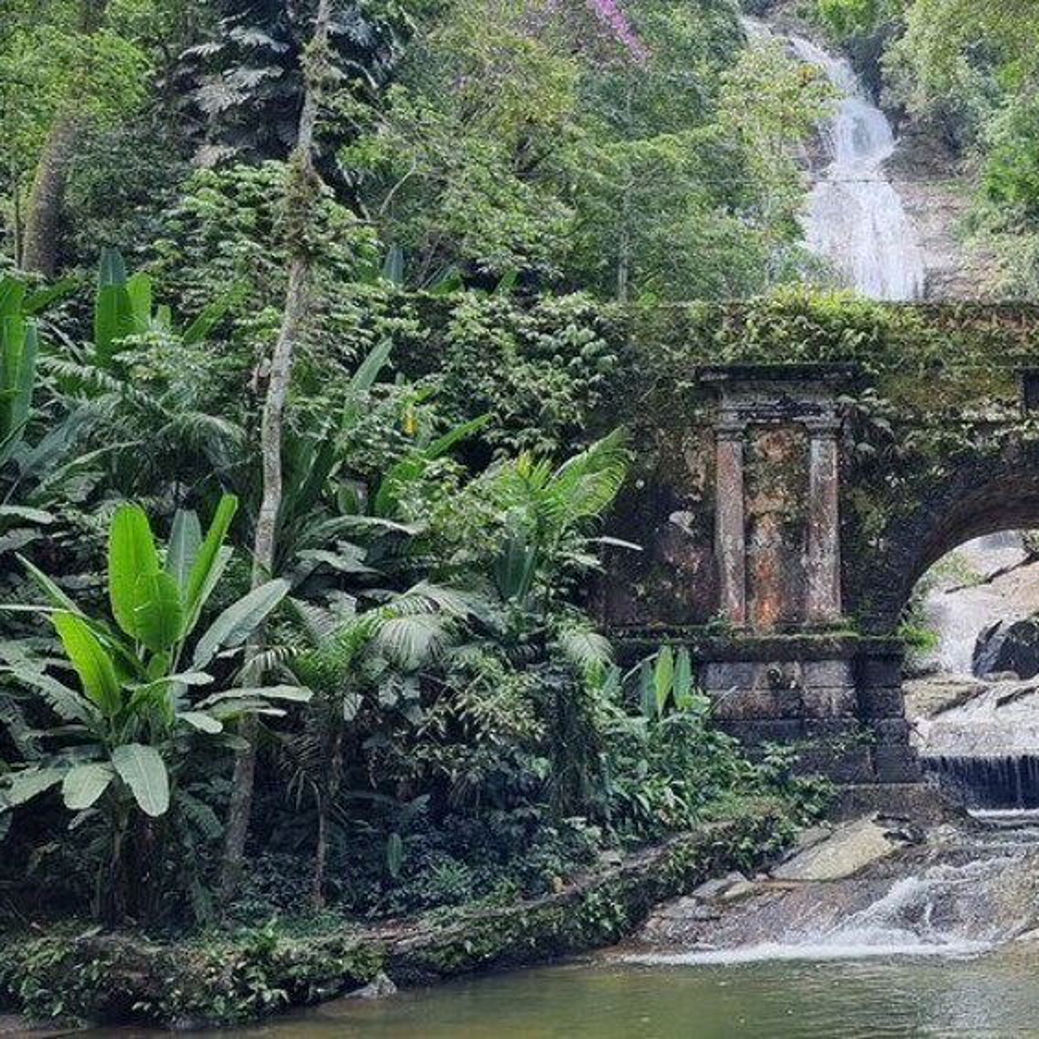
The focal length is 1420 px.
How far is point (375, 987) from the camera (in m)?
8.08
